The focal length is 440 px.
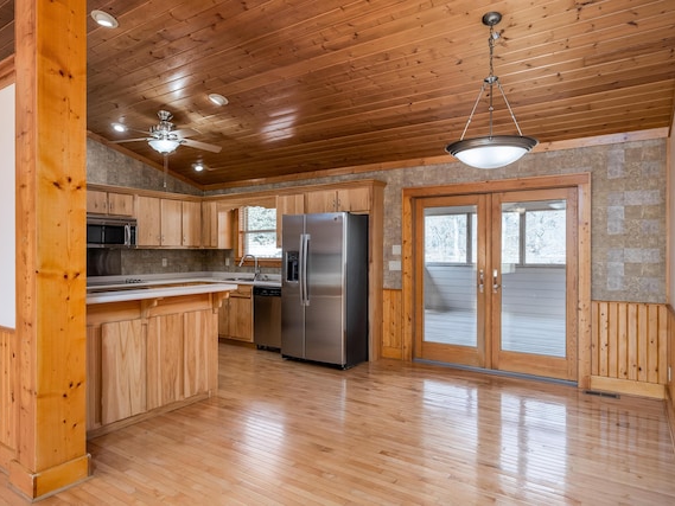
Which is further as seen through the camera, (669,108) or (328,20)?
(669,108)

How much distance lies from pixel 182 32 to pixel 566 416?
4411 millimetres

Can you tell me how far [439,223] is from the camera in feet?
17.4

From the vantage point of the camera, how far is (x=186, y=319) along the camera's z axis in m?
3.78

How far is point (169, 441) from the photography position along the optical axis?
3110mm

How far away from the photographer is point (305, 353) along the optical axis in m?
5.35

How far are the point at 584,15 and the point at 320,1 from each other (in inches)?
68.1

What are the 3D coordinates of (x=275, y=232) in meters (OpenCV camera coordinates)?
(-0.93, -0.30, 6.58)

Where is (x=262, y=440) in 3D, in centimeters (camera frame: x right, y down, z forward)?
(-54, 135, 313)

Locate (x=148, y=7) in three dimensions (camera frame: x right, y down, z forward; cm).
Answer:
(-139, -182, 322)

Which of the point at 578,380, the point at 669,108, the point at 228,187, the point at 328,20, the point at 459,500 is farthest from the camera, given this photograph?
the point at 228,187

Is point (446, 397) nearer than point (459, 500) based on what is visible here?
No

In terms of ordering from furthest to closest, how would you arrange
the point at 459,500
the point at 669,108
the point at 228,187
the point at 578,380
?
the point at 228,187 → the point at 578,380 → the point at 669,108 → the point at 459,500

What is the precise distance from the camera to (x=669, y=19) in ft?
9.19

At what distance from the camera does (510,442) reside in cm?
310

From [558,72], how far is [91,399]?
14.0 feet

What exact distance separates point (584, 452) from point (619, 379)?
161 centimetres

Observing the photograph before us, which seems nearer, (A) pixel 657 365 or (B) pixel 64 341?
(B) pixel 64 341

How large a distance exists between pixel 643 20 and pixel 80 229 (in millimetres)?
3772

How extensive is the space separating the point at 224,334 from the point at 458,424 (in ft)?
13.0

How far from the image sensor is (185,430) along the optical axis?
330 centimetres

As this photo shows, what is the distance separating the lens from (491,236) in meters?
4.93

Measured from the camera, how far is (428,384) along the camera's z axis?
4.48 metres
